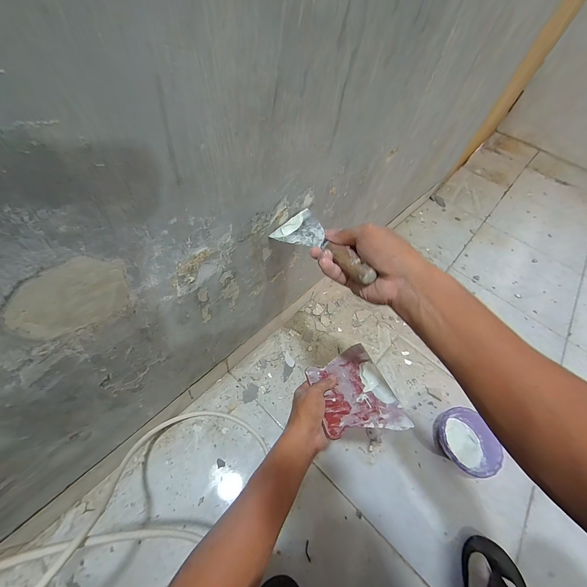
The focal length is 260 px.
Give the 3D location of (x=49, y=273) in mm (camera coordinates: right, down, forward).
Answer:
(-183, -15, 197)

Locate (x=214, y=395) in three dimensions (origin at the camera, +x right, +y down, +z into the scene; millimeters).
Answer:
(-181, 233, 601)

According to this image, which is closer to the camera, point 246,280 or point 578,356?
point 246,280

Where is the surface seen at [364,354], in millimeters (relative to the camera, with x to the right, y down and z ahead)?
(134, 115, 496)

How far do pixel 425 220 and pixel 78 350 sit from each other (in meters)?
1.203

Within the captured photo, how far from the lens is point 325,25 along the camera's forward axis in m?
0.239

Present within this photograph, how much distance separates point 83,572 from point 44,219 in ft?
1.900

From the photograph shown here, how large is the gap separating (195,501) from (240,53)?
65.3 cm

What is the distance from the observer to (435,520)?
0.513 m

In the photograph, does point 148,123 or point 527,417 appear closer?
point 148,123

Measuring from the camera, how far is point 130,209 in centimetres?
21.3

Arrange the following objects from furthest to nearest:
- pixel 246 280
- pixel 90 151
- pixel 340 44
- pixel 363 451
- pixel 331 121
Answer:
pixel 363 451, pixel 246 280, pixel 331 121, pixel 340 44, pixel 90 151

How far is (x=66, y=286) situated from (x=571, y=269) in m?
1.550

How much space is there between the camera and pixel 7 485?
0.311 metres

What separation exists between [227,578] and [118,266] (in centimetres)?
32.5

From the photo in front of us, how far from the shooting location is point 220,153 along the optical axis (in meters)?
0.241

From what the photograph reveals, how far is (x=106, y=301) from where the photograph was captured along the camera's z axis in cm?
25.0

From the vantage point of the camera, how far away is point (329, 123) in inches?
13.05

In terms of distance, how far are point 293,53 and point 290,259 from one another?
12.16 inches

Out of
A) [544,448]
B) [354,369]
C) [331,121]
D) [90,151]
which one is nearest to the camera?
[90,151]

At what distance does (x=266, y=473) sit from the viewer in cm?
33.9

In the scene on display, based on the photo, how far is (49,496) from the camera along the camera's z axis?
390 mm
